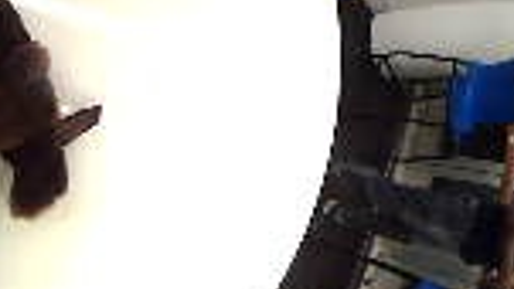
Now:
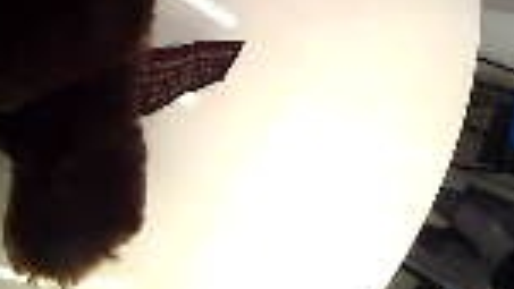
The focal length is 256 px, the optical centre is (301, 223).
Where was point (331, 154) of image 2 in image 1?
[181, 151]
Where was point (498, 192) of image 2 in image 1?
[460, 177]
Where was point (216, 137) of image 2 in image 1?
[102, 152]
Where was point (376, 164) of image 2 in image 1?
[227, 154]
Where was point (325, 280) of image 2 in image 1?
[208, 243]
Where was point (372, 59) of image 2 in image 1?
[200, 86]
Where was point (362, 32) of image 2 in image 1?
[186, 73]
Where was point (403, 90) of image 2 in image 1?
[238, 99]
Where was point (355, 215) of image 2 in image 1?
[220, 192]
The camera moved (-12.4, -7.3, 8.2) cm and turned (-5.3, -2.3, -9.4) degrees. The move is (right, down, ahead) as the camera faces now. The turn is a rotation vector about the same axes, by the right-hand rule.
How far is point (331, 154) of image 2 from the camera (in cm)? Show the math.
In image 1: (181, 151)
Lens distortion: too large to triangulate
Depth: about 17.1 cm
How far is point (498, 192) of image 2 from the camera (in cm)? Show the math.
In image 1: (460, 177)
Lens distortion: too large to triangulate
Depth: about 203.2 cm
